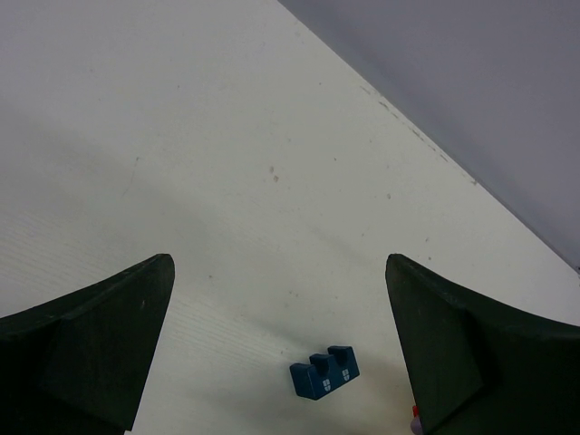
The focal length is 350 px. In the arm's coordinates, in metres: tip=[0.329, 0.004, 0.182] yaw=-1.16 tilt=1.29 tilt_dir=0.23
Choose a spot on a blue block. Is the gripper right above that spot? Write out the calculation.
Blue block: at (314, 380)
Spot straight below the gripper: (169, 321)
Gap right in the image ≈ 0.127 m
Gap up in the image ≈ -0.046 m
Image right, in the arm's axes = (cos(yaw), sin(yaw)) = (cos(-1.16), sin(-1.16)) = (0.399, -0.917)
Image up, in the arm's axes = (-sin(yaw), cos(yaw)) = (0.917, 0.399)
Move = gap right × image right + gap up × image up = 0.127 × (0.399, -0.917) + (-0.046) × (0.917, 0.399) = (0.008, -0.135) m
New position = tip + move = (0.329, 0.004) + (0.008, -0.135) = (0.337, -0.131) m
Distance to move = √(0.008² + (-0.135)²) = 0.135 m
Lined up (within 0.02 m)? 0.135 ≥ 0.02, so no
